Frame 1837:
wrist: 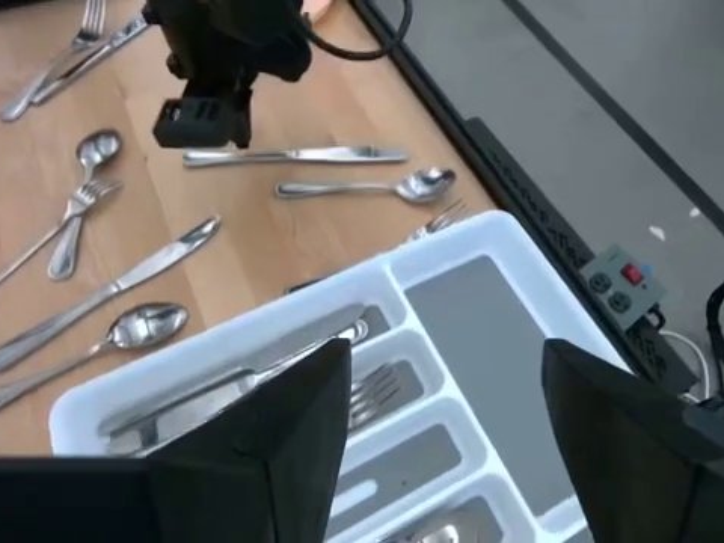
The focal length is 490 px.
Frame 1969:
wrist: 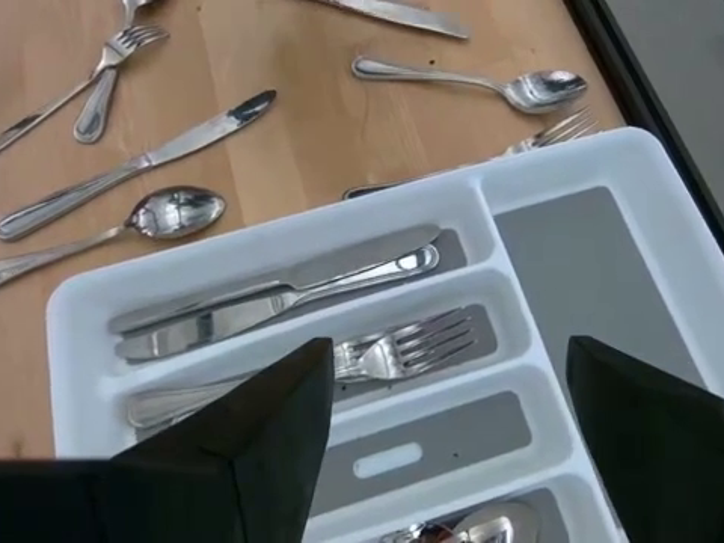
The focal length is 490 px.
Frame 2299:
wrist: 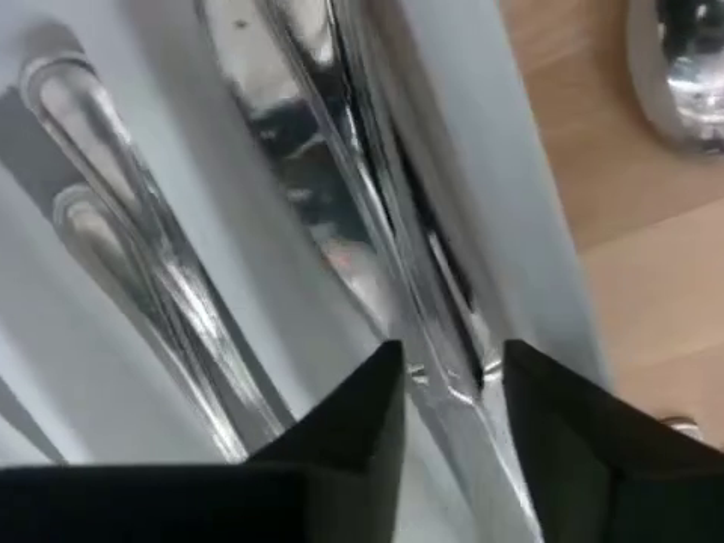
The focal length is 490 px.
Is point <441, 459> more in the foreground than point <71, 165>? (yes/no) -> No
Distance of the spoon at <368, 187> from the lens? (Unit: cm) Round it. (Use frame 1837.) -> 50
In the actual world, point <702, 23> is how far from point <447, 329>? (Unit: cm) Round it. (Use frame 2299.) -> 9
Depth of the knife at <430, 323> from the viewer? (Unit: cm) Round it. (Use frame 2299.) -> 13
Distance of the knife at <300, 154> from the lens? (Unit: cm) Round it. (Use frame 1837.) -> 52
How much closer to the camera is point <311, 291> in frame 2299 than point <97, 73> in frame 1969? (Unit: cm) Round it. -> 27
